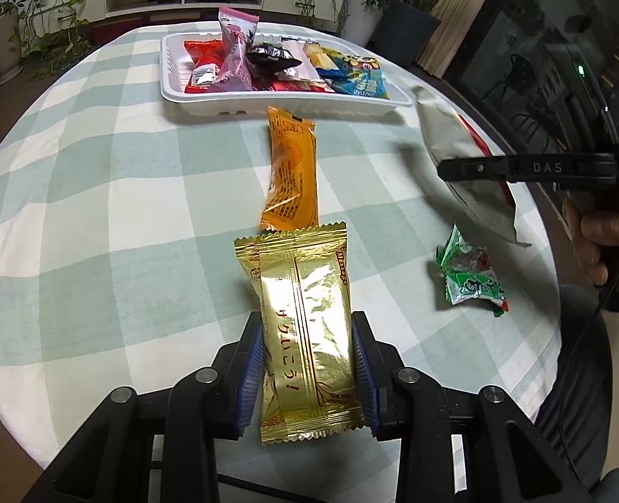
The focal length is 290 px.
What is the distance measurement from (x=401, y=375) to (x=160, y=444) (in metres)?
0.111

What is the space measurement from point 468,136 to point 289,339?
209 mm

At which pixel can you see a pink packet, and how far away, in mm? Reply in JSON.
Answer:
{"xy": [236, 53], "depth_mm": 216}

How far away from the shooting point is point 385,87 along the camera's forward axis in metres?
0.324

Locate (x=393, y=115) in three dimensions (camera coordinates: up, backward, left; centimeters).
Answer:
(17.0, -32.4, -10.6)

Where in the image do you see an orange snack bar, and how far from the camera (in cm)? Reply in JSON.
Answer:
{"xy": [292, 171], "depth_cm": 19.2}

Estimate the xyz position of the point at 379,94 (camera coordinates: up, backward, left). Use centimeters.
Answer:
(19.1, -30.8, -8.6)

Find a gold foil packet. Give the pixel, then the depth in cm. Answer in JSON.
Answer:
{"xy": [304, 321], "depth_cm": 10.9}

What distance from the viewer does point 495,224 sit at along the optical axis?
208 mm

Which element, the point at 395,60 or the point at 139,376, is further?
the point at 395,60

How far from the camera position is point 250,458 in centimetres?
11.0

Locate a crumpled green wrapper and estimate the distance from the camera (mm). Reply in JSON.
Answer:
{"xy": [471, 278], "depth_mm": 194}

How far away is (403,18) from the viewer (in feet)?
4.798

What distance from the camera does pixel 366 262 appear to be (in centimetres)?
19.0

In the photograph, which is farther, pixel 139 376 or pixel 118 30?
pixel 118 30

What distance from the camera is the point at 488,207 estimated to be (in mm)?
207

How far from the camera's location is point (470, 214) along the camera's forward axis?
22.4 cm

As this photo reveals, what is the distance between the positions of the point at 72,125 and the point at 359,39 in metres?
2.123

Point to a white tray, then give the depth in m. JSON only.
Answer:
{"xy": [282, 102], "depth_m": 0.241}

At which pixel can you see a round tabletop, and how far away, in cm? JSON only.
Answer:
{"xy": [95, 237], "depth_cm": 14.2}

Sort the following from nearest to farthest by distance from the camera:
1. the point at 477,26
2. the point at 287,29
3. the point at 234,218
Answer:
1. the point at 234,218
2. the point at 287,29
3. the point at 477,26

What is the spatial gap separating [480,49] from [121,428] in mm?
3100

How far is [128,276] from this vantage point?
138mm
